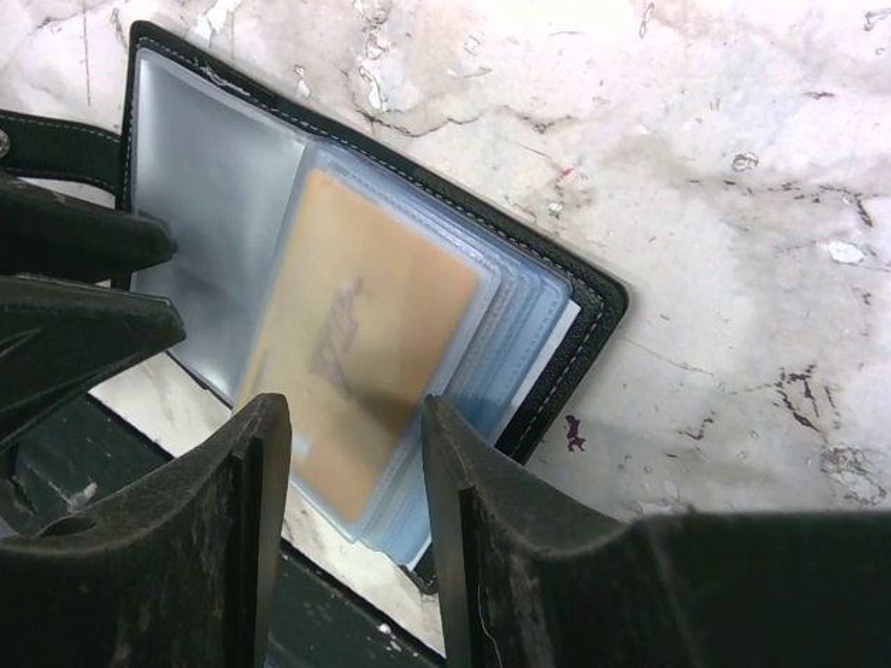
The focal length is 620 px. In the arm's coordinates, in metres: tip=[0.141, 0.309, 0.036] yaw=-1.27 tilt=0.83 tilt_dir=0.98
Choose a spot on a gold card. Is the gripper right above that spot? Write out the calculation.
Gold card: at (373, 291)
Spot straight below the gripper: (384, 392)
Gap right in the image ≈ -0.002 m
Gap up in the image ≈ 0.026 m
Image right, in the arm's axes = (cos(yaw), sin(yaw)) = (cos(-1.27), sin(-1.27)) = (0.296, -0.955)
Image up, in the arm's axes = (-sin(yaw), cos(yaw)) = (0.955, 0.296)
Move = gap right * image right + gap up * image up = -0.002 * (0.296, -0.955) + 0.026 * (0.955, 0.296) = (0.024, 0.010) m
Goal = tip + move = (0.141, 0.309) + (0.024, 0.010) = (0.165, 0.319) m
Distance to move = sqrt(0.024^2 + 0.010^2) = 0.026 m
Lined up (within 0.02 m)? 0.026 >= 0.02, so no
